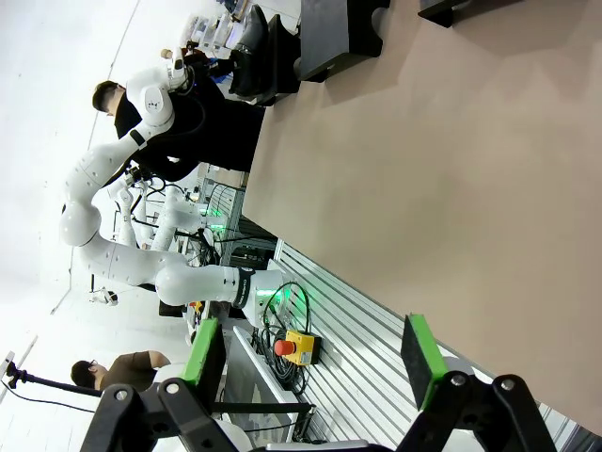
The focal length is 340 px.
The camera is separated from the point at 520,165 by 10.7 inches.
The camera sees the table at 451,188 at a depth of 14.0 inches.
Between the point at 12,277 and the point at 449,298, the one more in the foreground is the point at 449,298.
The point at 449,298 and the table at 451,188 are 4.7 inches apart.
